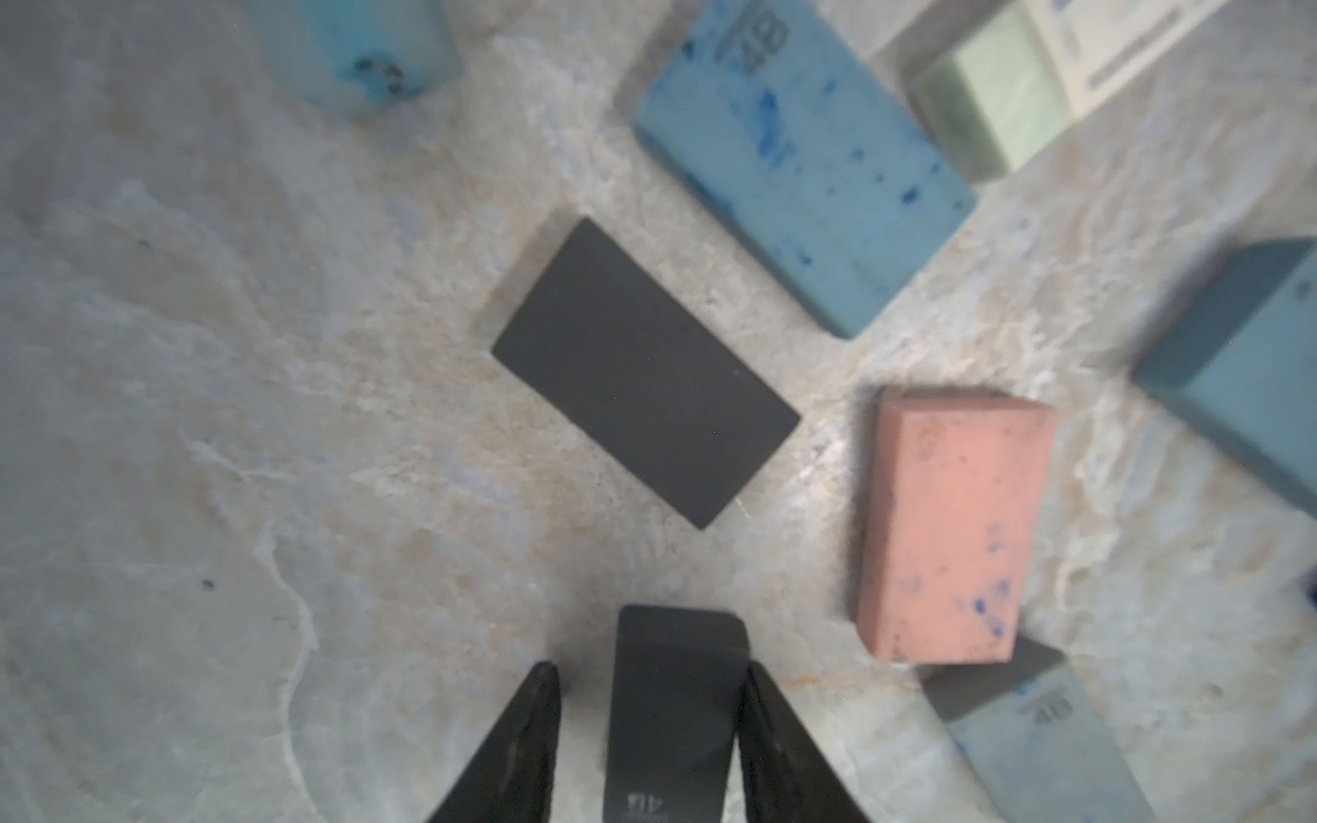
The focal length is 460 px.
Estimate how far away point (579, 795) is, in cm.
10.7
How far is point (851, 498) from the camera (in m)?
0.086
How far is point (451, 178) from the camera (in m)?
0.074
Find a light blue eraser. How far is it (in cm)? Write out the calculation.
Position in the image: (770, 118)
Edge pixels: (688, 34), (918, 269)
Span in the image = √((918 - 688)² + (269 - 34)²) = 329 px
Real span ≈ 4.4 cm
Distance = focal length × real span / span in the image = 460 × 4.4 / 329 = 6.2 cm
